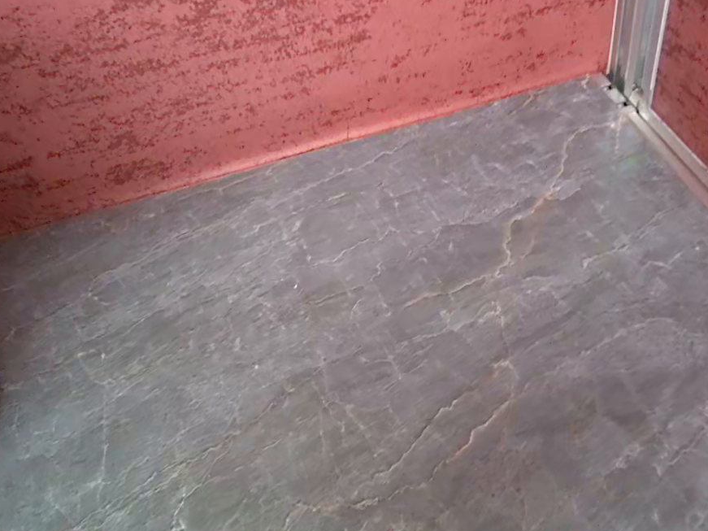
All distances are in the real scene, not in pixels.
* **pixel (61,342)–pixel (228,365) distance:** 12.9 centimeters
* **viewer distance to pixel (228,365):** 36.5 centimeters
* **depth order pixel (339,393) vs pixel (428,132) - farther:** pixel (428,132)
* **pixel (601,123) distance from viewpoint:** 43.2 centimeters
* **pixel (439,167) z-depth:** 44.3 centimeters
* **pixel (649,495) camera range:** 24.9 centimeters
* **pixel (61,342) range from camera:** 41.3 centimeters
